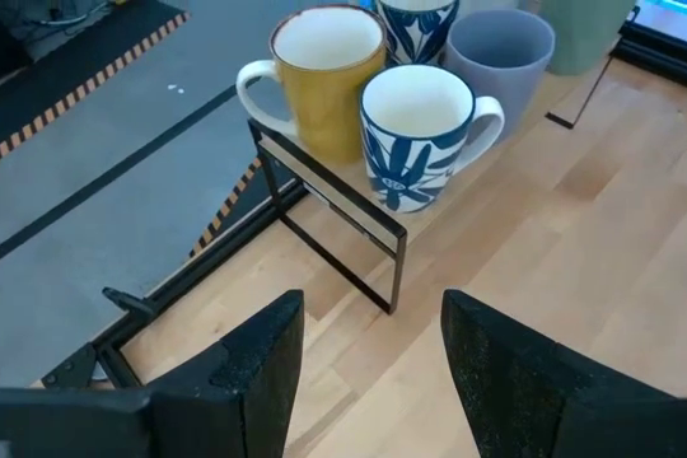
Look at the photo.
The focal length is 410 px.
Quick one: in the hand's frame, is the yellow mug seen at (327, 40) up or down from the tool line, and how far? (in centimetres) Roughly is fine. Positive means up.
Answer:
+9
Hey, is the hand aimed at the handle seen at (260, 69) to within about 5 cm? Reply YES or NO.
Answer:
NO
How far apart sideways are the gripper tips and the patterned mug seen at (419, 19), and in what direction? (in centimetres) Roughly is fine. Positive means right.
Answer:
+7
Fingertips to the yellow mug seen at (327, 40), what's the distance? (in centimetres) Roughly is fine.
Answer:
30
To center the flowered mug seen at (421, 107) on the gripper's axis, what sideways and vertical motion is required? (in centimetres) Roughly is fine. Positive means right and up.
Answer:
[+5, +4]
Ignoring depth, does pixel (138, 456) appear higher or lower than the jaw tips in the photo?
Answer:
lower
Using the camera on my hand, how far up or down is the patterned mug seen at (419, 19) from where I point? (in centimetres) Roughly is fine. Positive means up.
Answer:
+12
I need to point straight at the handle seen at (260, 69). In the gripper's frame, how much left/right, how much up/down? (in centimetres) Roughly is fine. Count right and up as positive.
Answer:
[-7, +7]
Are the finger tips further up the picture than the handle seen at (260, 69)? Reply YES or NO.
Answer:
NO
